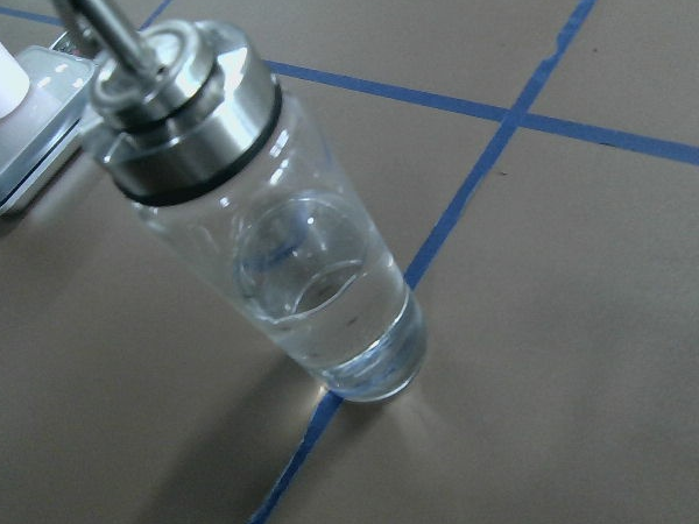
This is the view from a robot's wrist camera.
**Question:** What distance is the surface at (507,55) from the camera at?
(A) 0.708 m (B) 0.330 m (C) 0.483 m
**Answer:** B

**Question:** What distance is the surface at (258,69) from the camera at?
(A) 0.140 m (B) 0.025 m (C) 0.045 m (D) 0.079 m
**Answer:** A

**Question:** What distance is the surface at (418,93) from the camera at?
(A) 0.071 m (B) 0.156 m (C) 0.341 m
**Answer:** C

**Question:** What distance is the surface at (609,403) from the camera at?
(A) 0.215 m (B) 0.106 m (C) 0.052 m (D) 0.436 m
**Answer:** A

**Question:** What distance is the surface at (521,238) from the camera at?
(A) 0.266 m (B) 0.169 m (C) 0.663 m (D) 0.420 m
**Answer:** A

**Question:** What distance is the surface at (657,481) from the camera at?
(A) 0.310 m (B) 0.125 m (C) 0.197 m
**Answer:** C

